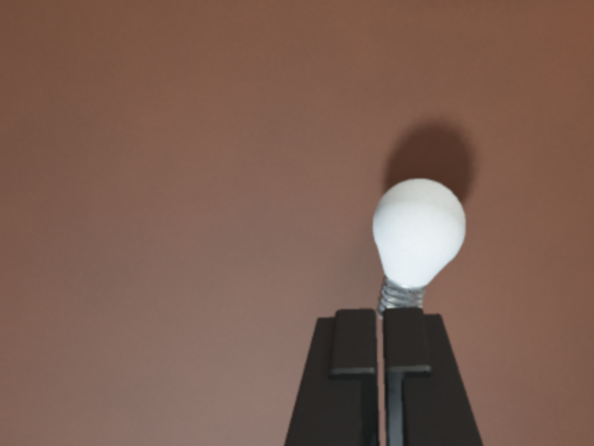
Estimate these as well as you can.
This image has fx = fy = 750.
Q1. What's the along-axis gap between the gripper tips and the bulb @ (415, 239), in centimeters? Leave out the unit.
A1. 6.0

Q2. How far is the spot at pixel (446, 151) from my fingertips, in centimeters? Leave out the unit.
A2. 8.8

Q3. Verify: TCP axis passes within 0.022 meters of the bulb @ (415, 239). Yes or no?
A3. Yes.

